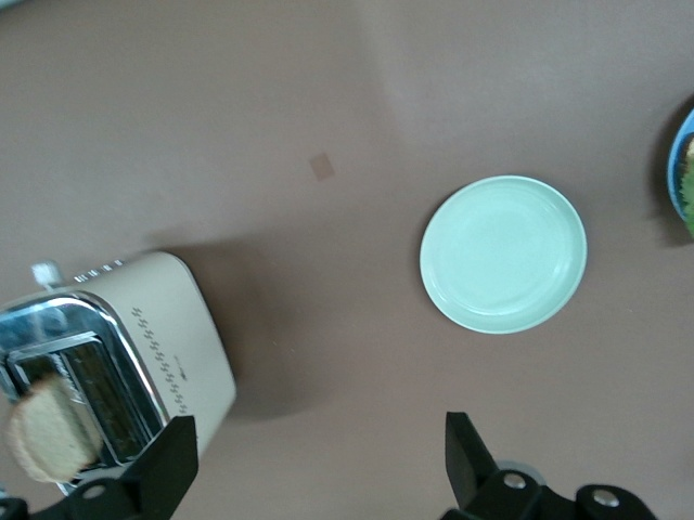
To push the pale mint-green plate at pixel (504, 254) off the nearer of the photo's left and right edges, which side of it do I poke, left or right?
Left

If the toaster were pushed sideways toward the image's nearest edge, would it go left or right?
Left

